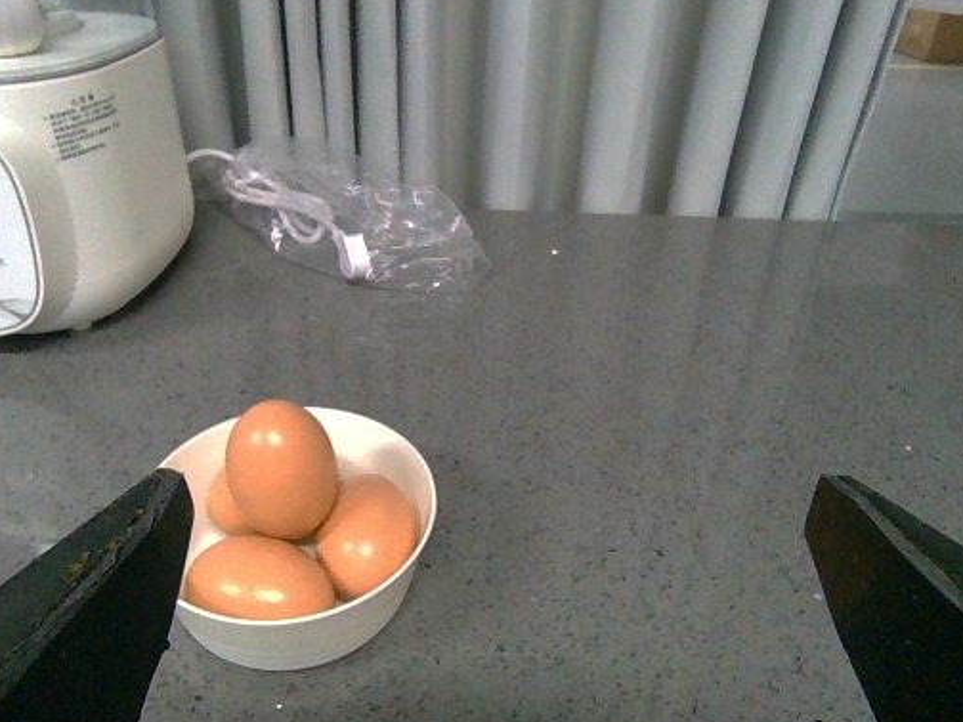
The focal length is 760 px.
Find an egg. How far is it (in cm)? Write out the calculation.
Location: (253, 577)
Edge pixels: (259, 535), (259, 619)
Size in the image = 619 - 535 = 84 px
True size: about 3.3 cm
Depth = focal length * true size / size in the image = 760 * 3.3 / 84 = 29.9 cm
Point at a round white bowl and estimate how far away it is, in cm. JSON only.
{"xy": [312, 640], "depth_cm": 27.1}
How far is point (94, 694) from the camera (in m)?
0.08
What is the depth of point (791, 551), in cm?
34.7
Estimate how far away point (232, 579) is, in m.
0.28
